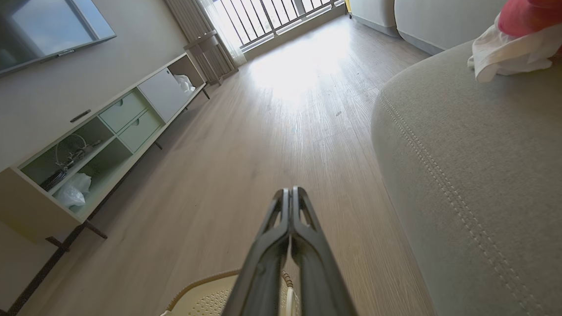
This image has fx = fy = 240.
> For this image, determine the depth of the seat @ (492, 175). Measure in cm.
20.5
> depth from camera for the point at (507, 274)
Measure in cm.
16.1
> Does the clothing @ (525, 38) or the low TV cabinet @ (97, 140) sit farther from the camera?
low TV cabinet
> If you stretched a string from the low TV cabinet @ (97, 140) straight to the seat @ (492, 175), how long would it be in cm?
179.6
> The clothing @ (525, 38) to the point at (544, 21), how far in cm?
2.8
